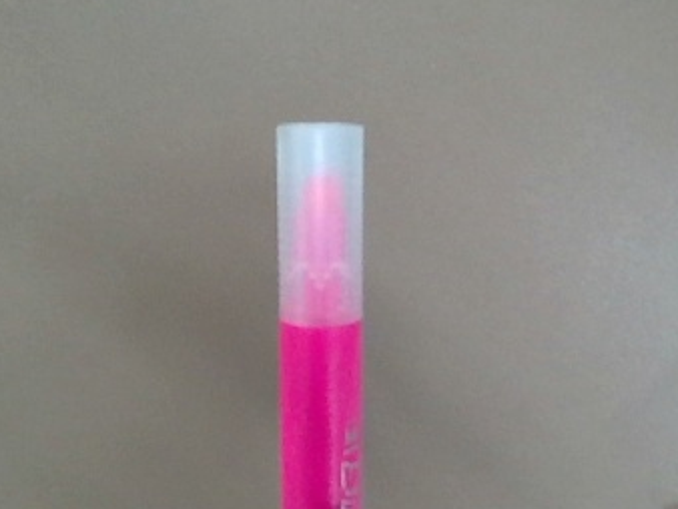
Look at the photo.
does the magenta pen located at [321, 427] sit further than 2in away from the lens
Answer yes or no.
yes
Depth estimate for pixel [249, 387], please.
around 0.37m
